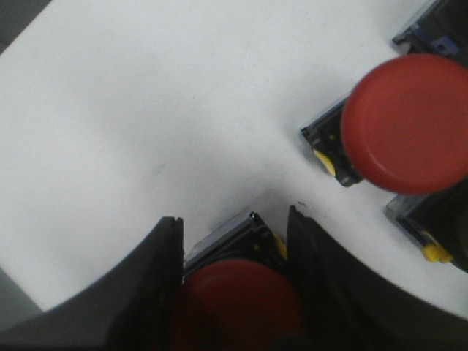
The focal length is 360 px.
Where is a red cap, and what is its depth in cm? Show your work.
Location: (235, 305)
Edges: (174, 306), (300, 304)
Apparent size = √((300 - 174)² + (306 - 304)²) = 126 px
Physical size ≈ 3.3 cm
Distance from the camera = focal length × physical size / apparent size = 360 × 3.3 / 126 = 9.4 cm
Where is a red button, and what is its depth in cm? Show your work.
Location: (405, 117)
Edges: (404, 56), (404, 193)
Apparent size = 193 - 56 = 137 px
Physical size ≈ 3.7 cm
Distance from the camera = focal length × physical size / apparent size = 360 × 3.7 / 137 = 9.7 cm
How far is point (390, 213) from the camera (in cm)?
17.2
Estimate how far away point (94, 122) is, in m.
0.178
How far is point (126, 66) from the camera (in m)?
0.176
